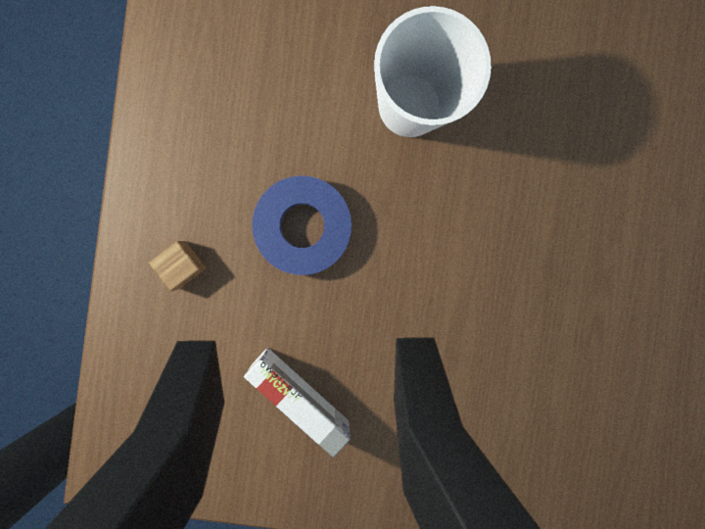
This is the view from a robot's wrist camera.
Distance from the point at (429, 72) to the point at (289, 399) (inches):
9.8 in
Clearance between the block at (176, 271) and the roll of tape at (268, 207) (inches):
1.7 in
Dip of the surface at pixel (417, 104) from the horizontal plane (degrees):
0°
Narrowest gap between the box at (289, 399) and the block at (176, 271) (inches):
2.9 in
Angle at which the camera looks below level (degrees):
87°
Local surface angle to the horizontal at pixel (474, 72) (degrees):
84°
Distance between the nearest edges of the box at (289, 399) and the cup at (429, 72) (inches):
7.1 in
